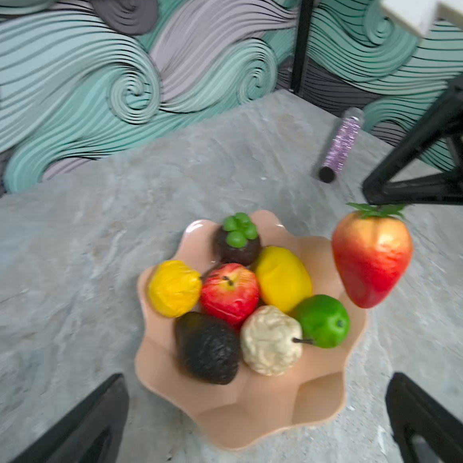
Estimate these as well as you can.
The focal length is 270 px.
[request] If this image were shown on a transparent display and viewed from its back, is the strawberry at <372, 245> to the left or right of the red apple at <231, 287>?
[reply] left
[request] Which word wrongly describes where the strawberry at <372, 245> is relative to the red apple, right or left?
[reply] left
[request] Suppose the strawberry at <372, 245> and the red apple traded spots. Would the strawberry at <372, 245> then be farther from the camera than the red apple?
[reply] yes
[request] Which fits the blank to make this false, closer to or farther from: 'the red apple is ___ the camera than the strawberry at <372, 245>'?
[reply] closer to
